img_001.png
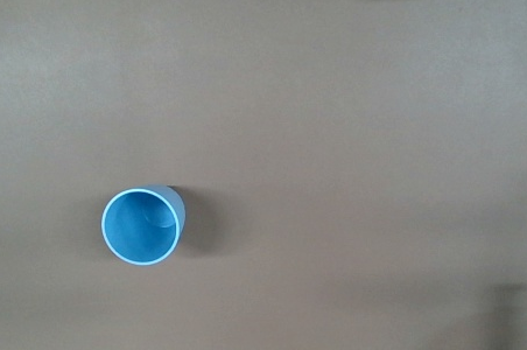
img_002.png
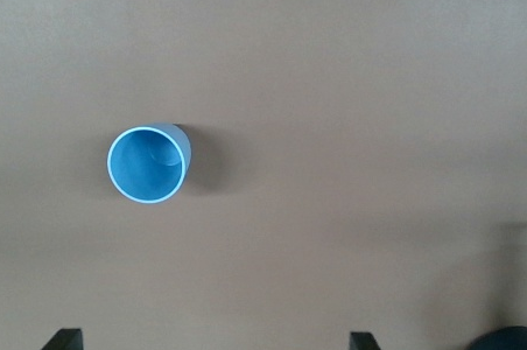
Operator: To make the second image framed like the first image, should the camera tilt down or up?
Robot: up
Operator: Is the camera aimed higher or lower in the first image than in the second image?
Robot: higher
